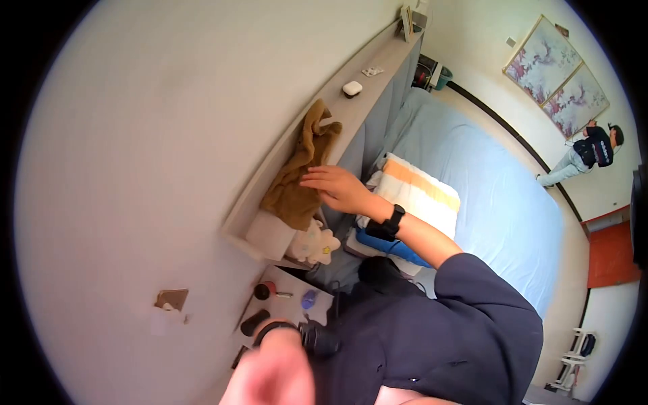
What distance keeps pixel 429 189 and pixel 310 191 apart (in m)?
0.538

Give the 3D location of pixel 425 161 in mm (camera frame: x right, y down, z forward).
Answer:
(545, -318, 1074)

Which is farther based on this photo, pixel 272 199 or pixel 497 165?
pixel 497 165

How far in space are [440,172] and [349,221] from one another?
64.4cm

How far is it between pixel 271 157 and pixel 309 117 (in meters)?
0.129

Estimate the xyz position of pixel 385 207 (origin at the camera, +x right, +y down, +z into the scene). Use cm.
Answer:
(10.7, -1.8, 39.5)

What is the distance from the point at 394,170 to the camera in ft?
2.533

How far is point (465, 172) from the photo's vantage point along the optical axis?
1084 mm

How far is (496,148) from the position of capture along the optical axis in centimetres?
118.9

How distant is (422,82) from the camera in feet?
4.067

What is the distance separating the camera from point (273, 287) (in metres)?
0.863

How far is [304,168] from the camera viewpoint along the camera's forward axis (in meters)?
0.506

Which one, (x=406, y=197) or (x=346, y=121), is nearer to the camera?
(x=346, y=121)

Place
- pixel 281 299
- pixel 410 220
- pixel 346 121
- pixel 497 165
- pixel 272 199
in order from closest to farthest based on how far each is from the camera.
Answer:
pixel 410 220 < pixel 272 199 < pixel 346 121 < pixel 281 299 < pixel 497 165

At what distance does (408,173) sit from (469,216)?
0.585 meters

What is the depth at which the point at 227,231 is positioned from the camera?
399 millimetres

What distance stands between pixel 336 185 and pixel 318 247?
1.033ft

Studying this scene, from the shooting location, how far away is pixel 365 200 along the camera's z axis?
394 millimetres

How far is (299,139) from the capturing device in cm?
48.9

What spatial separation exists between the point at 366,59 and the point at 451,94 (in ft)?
5.435

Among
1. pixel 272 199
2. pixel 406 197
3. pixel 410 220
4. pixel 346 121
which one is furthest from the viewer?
pixel 406 197

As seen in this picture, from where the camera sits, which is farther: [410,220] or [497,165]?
[497,165]

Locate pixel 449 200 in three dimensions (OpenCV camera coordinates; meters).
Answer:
(0.508, -0.073, 0.783)
